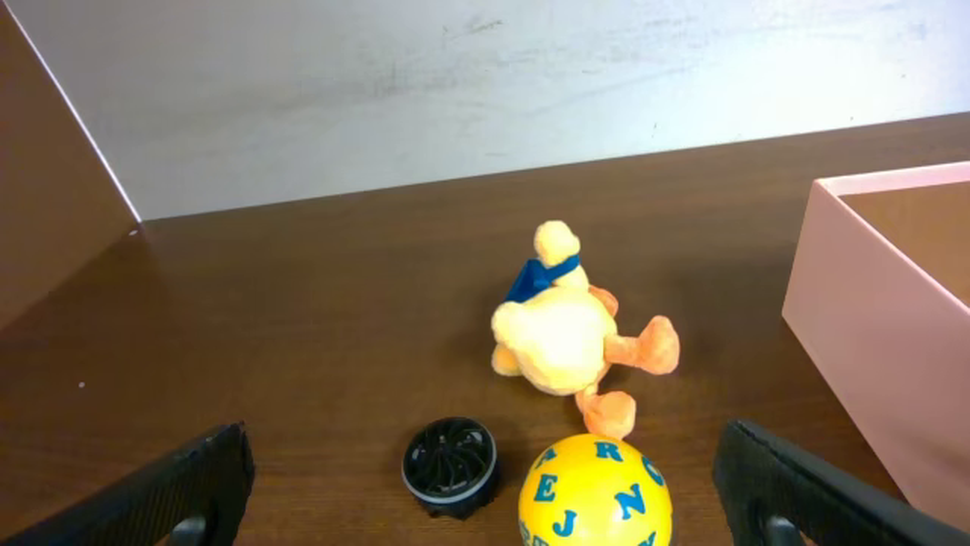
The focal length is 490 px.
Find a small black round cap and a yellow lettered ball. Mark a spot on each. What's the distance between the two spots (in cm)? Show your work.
Small black round cap: at (449, 469), depth ≈ 25.9 cm
Yellow lettered ball: at (594, 498), depth ≈ 20.7 cm
Difference in the image plane ≈ 6.6 cm
Depth difference = 25.9 - 20.7 = 5.2 cm
Distance = √(difference in the image plane² + depth difference²) = √(6.6² + 5.2²) = 8.4 cm
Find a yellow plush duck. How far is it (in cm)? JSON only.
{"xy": [561, 346], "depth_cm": 28.6}
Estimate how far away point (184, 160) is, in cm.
63.6
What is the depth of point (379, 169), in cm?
63.0
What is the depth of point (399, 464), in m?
0.293
